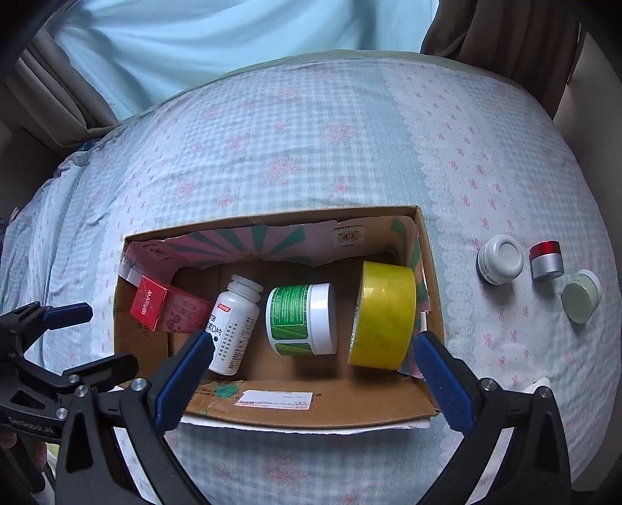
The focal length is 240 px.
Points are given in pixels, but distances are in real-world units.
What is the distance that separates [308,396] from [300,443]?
93mm

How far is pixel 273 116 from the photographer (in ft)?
1.18

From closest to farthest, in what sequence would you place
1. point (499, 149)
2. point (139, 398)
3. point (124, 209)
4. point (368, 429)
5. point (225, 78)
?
point (139, 398) → point (368, 429) → point (499, 149) → point (124, 209) → point (225, 78)

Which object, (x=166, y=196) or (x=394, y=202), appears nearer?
(x=394, y=202)

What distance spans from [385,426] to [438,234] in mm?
225

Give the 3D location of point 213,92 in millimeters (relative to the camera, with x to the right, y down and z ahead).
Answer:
(-237, -417, 425)

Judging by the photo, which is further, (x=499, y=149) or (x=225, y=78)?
(x=225, y=78)

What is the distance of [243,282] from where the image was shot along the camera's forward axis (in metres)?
0.24

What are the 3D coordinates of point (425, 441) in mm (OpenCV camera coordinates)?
(132, 204, 197)

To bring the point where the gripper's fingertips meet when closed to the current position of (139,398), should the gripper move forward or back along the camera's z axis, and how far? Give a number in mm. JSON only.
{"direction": "back", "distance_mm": 72}

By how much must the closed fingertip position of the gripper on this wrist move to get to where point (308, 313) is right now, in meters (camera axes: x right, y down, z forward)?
(-0.004, 0.003, 0.067)

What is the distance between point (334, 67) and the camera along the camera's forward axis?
0.38m

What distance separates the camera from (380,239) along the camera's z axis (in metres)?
0.23

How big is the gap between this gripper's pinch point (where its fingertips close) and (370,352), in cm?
5.7

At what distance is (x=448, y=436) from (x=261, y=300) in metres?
0.28

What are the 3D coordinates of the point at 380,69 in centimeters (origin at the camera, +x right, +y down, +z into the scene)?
(14.6, -41.5, 36.0)

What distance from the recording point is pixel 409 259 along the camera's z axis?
0.20 m

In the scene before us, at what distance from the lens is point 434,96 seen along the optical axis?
1.062 feet

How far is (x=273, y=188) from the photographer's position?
31.4cm

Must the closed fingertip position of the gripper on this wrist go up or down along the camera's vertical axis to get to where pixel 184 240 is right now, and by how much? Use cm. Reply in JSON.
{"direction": "up", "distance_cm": 6.3}

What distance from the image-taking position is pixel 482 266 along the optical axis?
0.23 m

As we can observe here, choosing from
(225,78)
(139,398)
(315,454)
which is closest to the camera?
(139,398)

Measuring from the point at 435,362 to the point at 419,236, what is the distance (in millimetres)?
113

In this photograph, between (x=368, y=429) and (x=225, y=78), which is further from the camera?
(x=225, y=78)

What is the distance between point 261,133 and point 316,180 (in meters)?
0.15

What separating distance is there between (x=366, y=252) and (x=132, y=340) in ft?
0.95

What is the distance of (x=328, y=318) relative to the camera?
0.19 meters
